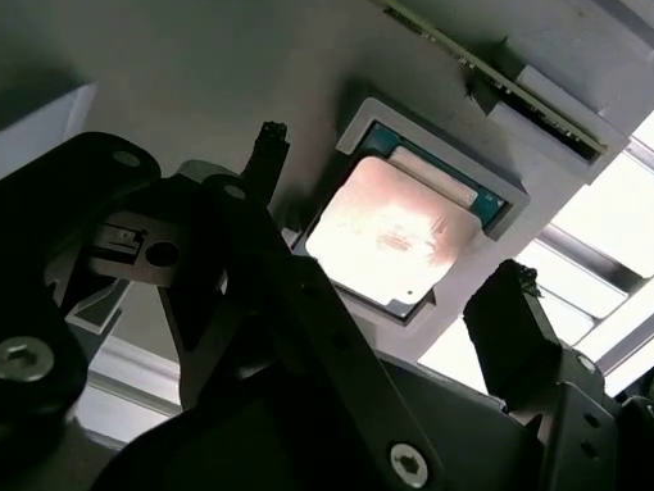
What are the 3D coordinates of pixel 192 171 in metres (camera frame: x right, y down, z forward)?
(-0.029, -0.016, 0.114)

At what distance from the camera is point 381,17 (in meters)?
0.136

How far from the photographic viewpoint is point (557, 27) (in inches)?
5.22

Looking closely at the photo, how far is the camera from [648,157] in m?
0.158

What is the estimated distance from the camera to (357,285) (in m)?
0.166

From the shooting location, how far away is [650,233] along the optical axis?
0.566ft

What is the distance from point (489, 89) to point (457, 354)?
117 millimetres

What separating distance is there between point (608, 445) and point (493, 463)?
25 mm

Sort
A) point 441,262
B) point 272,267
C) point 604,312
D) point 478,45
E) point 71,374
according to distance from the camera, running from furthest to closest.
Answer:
point 604,312 → point 441,262 → point 478,45 → point 272,267 → point 71,374

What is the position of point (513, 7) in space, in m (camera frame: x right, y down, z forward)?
(0.049, -0.063, 0.131)

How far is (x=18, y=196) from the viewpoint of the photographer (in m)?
0.083

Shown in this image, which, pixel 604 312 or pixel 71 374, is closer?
pixel 71 374

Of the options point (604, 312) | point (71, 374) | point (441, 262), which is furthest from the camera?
point (604, 312)

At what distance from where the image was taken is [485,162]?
0.504 ft

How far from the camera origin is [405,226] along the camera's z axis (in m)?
0.152

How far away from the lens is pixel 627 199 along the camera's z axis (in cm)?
16.6

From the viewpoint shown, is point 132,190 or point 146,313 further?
point 146,313

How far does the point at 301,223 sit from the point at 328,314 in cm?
8.4

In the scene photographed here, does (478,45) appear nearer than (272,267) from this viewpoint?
No

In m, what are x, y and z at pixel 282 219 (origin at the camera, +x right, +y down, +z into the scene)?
(-0.014, -0.008, 0.170)

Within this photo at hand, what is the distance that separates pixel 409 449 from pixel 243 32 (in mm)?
118

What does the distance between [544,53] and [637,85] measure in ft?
0.096

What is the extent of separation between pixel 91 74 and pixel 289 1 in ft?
0.201
